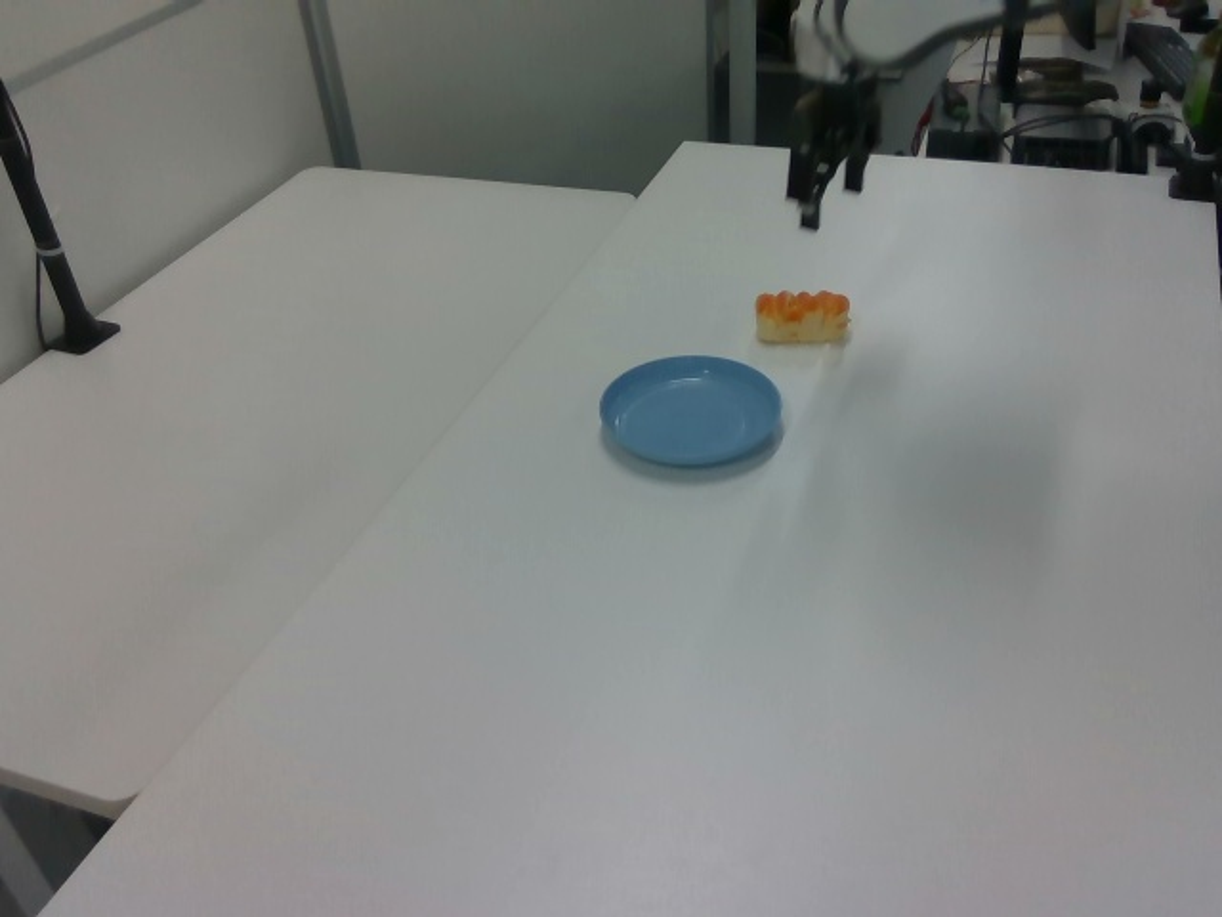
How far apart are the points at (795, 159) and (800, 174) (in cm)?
1.7
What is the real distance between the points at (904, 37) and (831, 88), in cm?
17.6
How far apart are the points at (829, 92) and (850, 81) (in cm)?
3.0
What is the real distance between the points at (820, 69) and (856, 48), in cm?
13.2
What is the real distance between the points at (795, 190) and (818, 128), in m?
0.065
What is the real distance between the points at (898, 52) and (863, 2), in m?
0.051
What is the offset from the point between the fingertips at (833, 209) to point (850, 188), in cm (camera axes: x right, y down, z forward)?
2.4, -2.8, 2.3
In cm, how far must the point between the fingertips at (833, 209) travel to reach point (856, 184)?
4.4
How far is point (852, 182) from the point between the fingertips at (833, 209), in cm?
4.5
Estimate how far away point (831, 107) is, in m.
1.163
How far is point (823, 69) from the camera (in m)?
1.133
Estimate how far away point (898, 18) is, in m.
0.969
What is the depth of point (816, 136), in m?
1.192
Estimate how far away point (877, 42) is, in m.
0.989
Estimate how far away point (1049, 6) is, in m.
0.921
